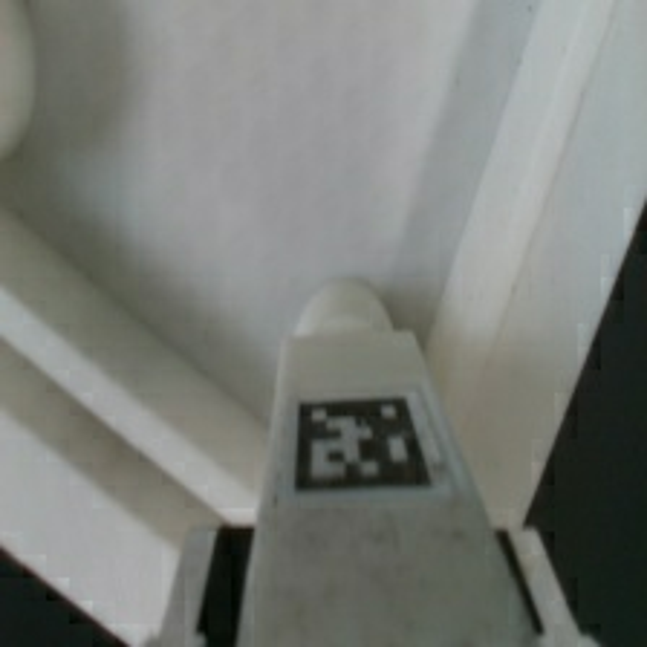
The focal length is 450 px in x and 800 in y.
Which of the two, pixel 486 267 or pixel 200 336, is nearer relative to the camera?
pixel 486 267

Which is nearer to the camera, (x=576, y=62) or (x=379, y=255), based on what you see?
(x=576, y=62)

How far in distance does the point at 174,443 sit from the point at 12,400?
1.67 inches

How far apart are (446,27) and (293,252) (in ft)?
0.183

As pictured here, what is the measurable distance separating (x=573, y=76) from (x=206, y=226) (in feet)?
0.319

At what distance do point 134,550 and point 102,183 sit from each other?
60 millimetres

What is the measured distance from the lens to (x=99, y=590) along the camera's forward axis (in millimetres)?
116

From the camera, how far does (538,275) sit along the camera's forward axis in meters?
0.108

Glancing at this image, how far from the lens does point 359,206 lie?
13.3cm

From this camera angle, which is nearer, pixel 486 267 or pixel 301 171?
pixel 486 267

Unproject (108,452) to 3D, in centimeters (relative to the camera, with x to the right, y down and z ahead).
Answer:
(-5.8, 2.0, 12.1)

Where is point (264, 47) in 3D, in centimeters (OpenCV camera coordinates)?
(-1.8, -4.3, 12.8)

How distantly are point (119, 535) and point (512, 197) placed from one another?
0.353 ft

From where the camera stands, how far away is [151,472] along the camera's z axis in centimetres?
12.3

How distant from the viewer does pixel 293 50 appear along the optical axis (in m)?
0.128

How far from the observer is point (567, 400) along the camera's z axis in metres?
0.112

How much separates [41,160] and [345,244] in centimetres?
8.9

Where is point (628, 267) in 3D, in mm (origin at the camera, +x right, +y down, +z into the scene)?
(89, -9, 136)

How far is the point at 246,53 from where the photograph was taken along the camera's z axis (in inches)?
5.05

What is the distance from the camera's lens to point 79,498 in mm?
115

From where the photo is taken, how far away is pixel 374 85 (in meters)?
0.129
